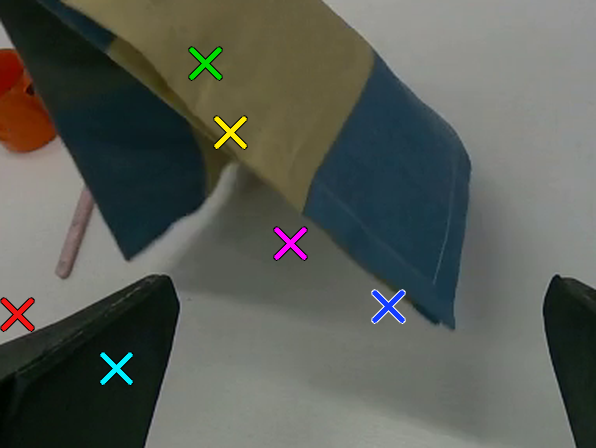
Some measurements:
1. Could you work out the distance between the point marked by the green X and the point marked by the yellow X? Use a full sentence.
A straight line from the point marked by the green X to the point marked by the yellow X would be 0.032 m long.
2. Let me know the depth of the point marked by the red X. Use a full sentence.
The distance from the camera to the point marked by the red X is 0.612 m.
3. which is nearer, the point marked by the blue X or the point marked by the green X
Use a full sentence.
In the comparison between the point marked by the blue X and the point marked by the green X, the closer to the camera is the point marked by the green X.
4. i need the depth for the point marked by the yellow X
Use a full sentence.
From the look of it, the point marked by the yellow X is 0.279 m from the camera.
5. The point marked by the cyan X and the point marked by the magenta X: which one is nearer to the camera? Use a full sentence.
In the comparison between the point marked by the cyan X and the point marked by the magenta X, the closer to the camera is the point marked by the cyan X.
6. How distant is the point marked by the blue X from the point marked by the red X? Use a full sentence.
The Euclidean distance from the point marked by the red X to the point marked by the blue X measures 0.357 m.
